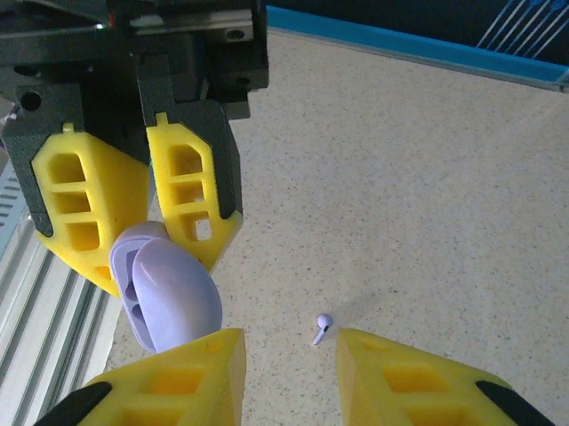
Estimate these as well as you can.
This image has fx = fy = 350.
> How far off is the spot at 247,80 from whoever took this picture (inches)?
5.2in
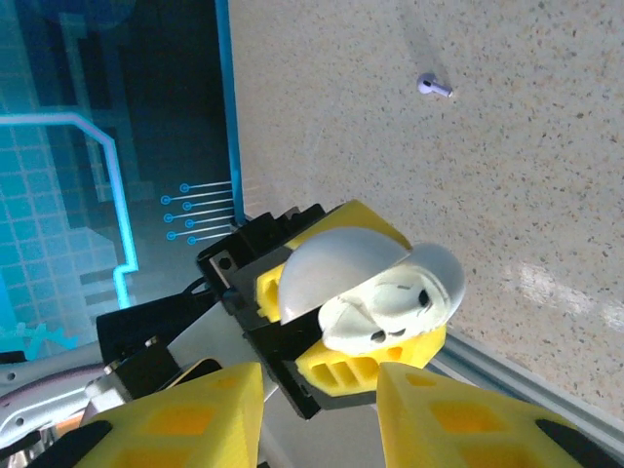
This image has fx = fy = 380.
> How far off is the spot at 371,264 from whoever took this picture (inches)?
3.7in
